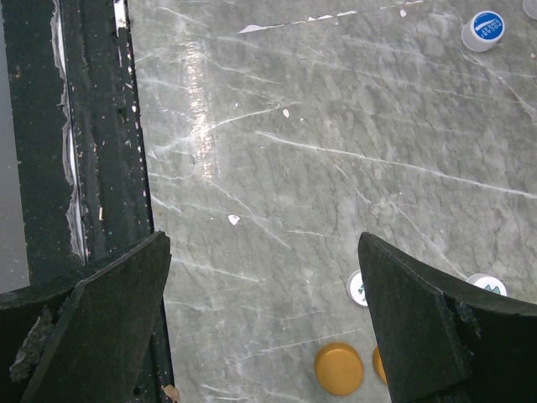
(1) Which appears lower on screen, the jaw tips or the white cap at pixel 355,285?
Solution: The white cap at pixel 355,285.
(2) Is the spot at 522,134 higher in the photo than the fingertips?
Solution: Yes.
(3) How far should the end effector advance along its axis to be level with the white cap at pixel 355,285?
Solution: ~41 mm.
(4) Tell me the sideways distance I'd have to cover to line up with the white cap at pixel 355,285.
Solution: Right 72 mm.
